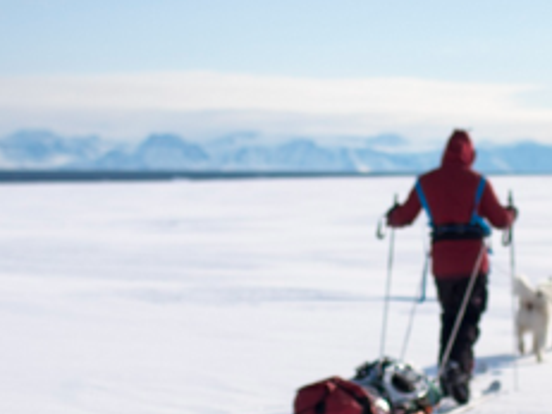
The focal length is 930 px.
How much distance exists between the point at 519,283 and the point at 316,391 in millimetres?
2994

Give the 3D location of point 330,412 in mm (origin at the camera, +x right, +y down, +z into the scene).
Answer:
(309, 1160, 5144)

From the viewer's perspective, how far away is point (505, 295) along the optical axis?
12.1 metres

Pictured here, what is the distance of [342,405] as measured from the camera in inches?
203

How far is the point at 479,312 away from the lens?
6484 mm

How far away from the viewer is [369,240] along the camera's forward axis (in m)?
20.9

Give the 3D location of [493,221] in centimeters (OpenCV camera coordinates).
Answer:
(148, 10, 621)

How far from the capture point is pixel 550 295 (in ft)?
25.2

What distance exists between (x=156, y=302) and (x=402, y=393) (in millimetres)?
6491

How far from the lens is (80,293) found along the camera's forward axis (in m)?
12.8

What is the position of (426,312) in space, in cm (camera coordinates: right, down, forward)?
(177, 124, 1074)

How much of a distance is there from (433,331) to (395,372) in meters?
3.72

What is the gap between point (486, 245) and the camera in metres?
6.45

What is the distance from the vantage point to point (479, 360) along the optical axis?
7662 mm

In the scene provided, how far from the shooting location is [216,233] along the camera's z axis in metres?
23.4
